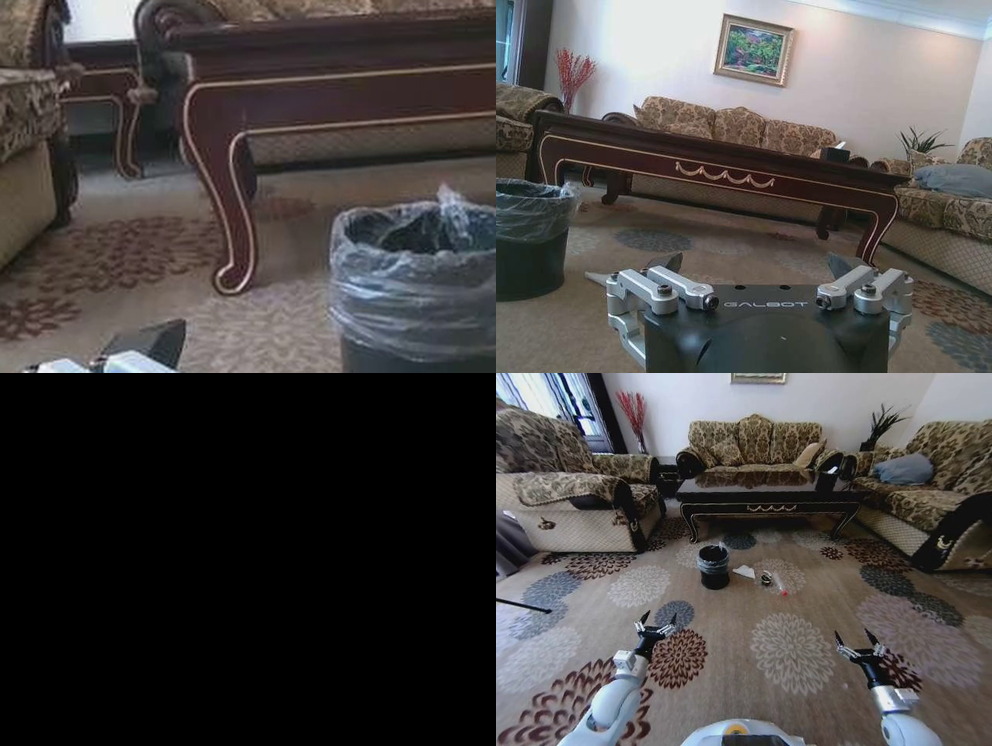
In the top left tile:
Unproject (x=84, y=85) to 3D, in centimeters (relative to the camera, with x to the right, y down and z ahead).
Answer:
(-56.6, -35.8, 251.7)

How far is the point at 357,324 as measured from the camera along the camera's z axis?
73.1cm

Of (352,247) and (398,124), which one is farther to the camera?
(398,124)

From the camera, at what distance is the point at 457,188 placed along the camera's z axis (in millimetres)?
2057

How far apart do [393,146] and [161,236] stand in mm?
1009

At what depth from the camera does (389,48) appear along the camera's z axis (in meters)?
1.27

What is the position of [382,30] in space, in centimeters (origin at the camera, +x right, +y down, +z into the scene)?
(24.3, -28.0, 124.5)

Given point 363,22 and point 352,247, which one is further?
point 363,22

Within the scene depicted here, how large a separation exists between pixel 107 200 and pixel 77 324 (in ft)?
3.41

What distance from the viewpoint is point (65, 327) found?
128.5 cm

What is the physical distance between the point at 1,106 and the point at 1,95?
21 mm

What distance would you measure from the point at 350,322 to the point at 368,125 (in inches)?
24.34

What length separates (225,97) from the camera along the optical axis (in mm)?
1290

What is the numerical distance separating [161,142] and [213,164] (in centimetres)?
196.1

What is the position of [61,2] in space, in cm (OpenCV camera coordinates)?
(-52.1, -51.9, 202.3)

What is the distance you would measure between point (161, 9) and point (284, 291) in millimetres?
1354

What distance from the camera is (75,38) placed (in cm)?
327.6

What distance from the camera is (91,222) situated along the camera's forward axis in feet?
6.65

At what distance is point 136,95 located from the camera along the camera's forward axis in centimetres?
248.5

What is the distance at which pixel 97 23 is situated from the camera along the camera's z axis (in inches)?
129.87
